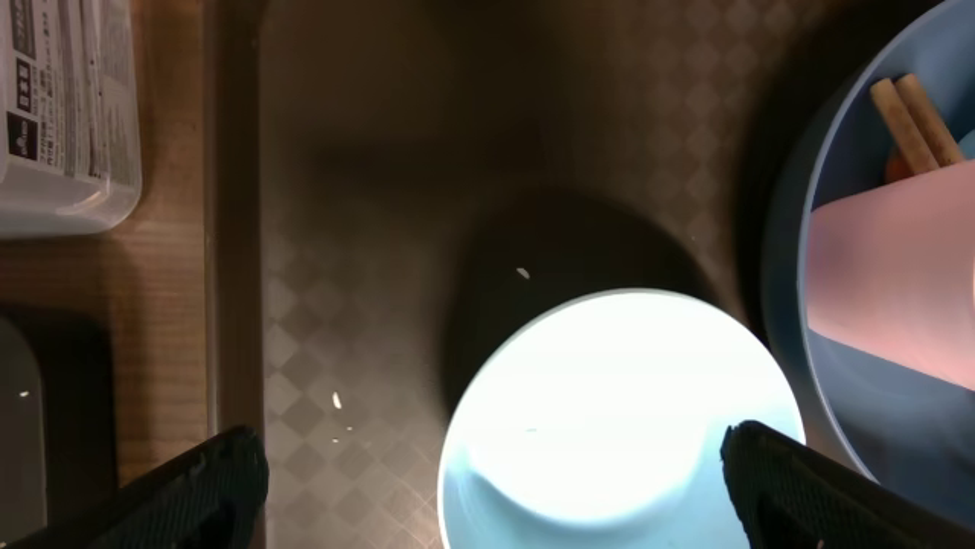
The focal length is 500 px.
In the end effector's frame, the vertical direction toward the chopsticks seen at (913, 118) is up.
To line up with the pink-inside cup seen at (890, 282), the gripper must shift right.
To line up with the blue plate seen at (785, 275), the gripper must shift right.
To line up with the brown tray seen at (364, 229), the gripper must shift left.
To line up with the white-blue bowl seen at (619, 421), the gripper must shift right.
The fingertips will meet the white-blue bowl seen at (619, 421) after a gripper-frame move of 5.2 centimeters right, 6.8 centimeters down and 8.2 centimeters forward.
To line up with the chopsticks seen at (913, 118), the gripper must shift right.
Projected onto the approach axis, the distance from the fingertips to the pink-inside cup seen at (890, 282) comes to 6.2 centimeters.
